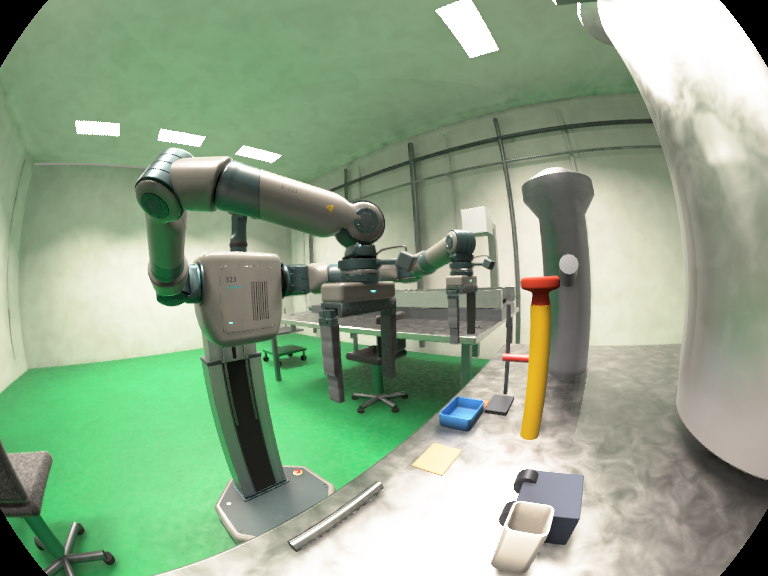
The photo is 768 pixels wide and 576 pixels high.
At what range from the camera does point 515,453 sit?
40.5cm

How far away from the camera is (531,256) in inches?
126.72

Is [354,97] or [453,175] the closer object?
[354,97]

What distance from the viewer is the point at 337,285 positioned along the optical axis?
365mm

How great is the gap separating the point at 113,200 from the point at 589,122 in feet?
26.536

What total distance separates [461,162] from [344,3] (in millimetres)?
2876

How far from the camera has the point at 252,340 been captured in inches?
30.44

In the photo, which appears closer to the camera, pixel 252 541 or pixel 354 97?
pixel 252 541

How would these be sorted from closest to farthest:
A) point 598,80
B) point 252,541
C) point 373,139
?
point 252,541 → point 598,80 → point 373,139

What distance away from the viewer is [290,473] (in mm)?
1060

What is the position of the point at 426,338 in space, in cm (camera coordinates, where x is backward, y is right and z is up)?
(-169.3, 27.5, -32.7)

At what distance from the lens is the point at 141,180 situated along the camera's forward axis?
10.12 inches

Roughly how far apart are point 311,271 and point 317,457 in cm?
139.8

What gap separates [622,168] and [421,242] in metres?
3.344

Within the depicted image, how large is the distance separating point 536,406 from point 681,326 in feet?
13.165

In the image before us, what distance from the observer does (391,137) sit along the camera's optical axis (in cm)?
426.6

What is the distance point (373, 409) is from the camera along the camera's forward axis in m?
2.354

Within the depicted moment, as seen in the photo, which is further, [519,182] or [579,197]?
[519,182]

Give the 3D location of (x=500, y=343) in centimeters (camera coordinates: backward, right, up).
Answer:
(-353.3, 167.5, -79.8)

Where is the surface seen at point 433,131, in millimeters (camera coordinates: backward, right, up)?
(-3984, 849, 2683)

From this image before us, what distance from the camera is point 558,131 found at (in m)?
2.754

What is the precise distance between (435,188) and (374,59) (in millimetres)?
2250

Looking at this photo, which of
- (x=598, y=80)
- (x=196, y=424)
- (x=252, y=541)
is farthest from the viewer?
(x=598, y=80)
